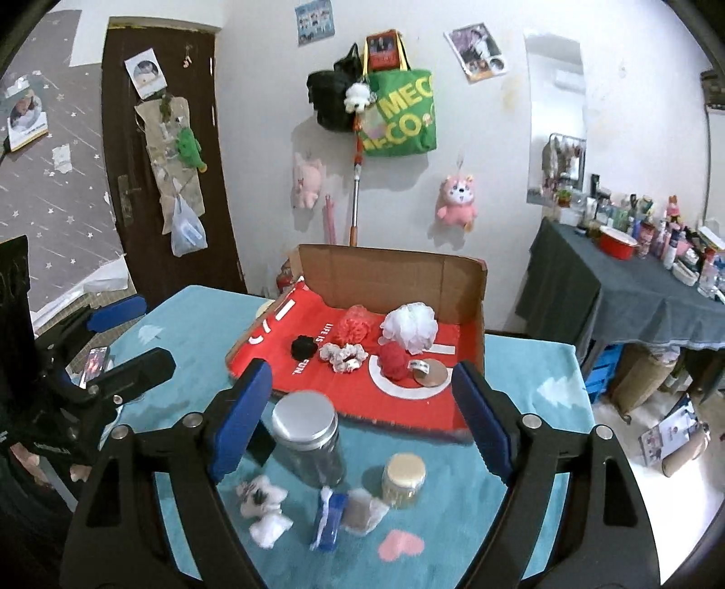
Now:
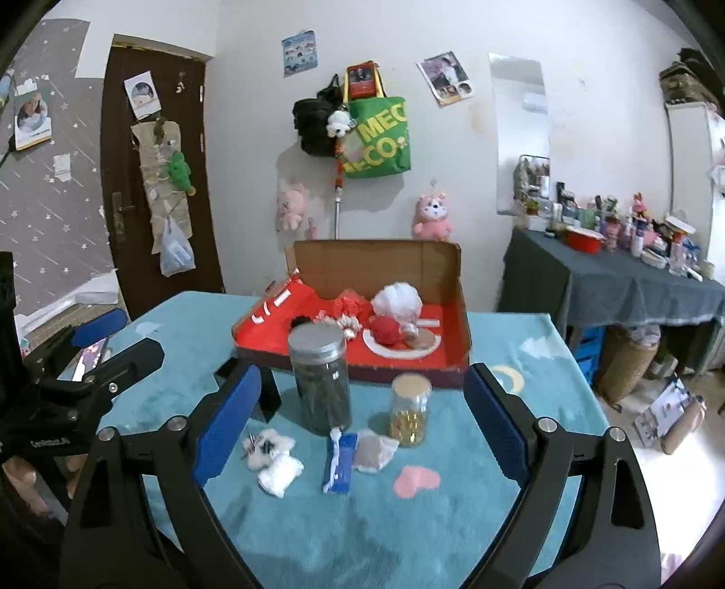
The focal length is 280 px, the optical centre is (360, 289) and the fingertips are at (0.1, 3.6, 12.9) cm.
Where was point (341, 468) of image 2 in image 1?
[329, 529]
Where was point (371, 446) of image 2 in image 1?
[361, 508]
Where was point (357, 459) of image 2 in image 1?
[346, 520]
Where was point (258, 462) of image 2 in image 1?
[250, 512]
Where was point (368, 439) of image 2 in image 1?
[358, 501]
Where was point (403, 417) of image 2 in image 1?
[395, 493]
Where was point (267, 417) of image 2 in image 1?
[261, 460]
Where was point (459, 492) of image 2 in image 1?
[439, 561]
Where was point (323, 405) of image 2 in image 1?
[315, 463]
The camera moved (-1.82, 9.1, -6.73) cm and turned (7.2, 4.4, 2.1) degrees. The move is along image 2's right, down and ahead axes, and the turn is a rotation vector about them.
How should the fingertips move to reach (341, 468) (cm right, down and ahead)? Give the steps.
In image 1: (329, 529)
Lens distortion: too large to triangulate
Estimated depth ~ 23.7 cm
Right of the camera ~ -1.8 cm
Down from the camera ~ 17.9 cm
From the fingertips = (right, down, depth) - fingertips = (-1.8, 17.9, 23.7) - (0.1, 3.6, 12.9) = (-1.9, 14.3, 10.8) cm
Is that point where the fingertips would close? no
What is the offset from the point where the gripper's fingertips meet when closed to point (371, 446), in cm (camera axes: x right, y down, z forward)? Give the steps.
In image 1: (361, 508)
Lens distortion: too large to triangulate
Estimated depth ~ 26.2 cm
Right of the camera ~ 1.2 cm
Down from the camera ~ 16.5 cm
From the fingertips = (right, down, depth) - fingertips = (1.2, 16.5, 26.2) - (0.1, 3.6, 12.9) = (1.1, 12.9, 13.3) cm
Is that point where the fingertips would close? no
